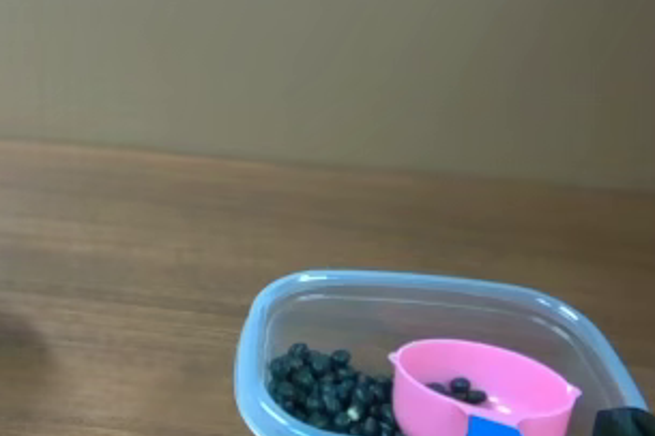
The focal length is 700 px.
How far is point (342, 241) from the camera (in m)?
0.513
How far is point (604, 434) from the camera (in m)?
0.094
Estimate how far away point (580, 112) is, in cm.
60.9
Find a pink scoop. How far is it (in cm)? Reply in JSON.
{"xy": [473, 359], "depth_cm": 32.6}
